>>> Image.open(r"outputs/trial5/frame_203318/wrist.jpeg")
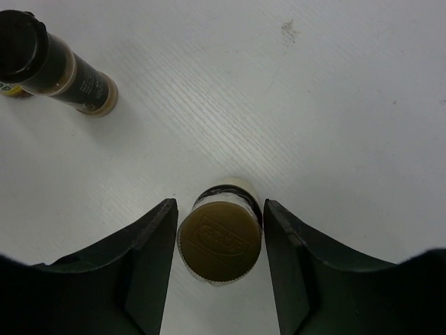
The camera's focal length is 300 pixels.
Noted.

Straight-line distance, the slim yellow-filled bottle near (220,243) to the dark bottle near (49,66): 14.1 cm.
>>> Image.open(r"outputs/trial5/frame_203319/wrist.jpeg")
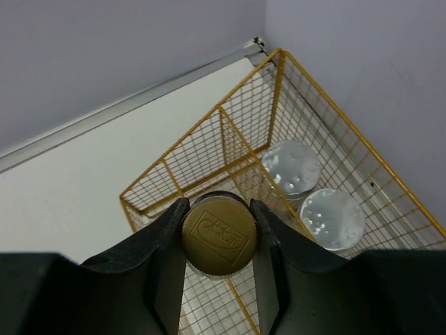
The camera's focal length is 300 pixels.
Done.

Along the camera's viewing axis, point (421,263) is 3.3 cm out.
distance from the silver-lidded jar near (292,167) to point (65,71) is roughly 39.1 cm
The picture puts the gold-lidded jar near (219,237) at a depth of 10.5 cm.
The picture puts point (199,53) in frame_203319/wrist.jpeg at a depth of 56.2 cm.
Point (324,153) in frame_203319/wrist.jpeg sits 51.0 cm from the camera.
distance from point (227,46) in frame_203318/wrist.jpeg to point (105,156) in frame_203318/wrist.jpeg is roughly 14.2 cm
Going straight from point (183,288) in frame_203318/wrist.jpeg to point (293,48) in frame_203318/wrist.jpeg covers 22.4 cm.
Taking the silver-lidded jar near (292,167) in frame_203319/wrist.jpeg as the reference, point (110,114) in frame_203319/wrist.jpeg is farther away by 27.5 cm.
